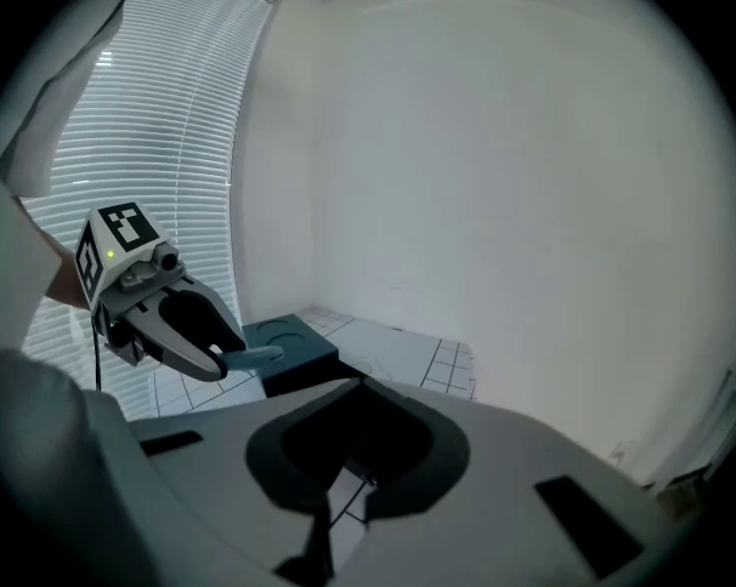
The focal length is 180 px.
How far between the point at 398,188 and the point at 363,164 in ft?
0.501

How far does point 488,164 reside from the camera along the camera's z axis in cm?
33.8

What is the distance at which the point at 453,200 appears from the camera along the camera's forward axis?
40.6 cm

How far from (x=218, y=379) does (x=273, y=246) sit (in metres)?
0.545

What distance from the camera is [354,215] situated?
0.562 m

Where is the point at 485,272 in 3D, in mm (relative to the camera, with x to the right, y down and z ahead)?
(287, -51, 406)

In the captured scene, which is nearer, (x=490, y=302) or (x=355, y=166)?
(x=490, y=302)

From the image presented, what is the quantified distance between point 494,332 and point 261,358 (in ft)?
1.664

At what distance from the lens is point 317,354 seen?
1.052ft

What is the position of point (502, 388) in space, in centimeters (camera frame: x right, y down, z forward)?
(38.4, 27.3, 42.5)

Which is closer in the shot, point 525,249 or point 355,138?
point 525,249

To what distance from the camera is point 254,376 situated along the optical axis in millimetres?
334

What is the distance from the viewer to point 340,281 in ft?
2.133

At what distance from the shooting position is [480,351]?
44.6cm

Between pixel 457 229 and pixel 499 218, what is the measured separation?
0.347 feet

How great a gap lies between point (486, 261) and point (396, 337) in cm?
31.3

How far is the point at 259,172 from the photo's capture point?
477 mm

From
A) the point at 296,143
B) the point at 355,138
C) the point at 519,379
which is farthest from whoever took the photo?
the point at 296,143

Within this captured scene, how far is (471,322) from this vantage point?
0.447 metres

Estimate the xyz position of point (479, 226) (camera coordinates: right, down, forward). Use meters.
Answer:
(0.268, -0.162, 0.390)

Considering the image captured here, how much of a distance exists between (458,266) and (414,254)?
0.397 feet

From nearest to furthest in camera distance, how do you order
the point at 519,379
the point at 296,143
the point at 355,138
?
the point at 519,379
the point at 355,138
the point at 296,143

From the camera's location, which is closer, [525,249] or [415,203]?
[525,249]
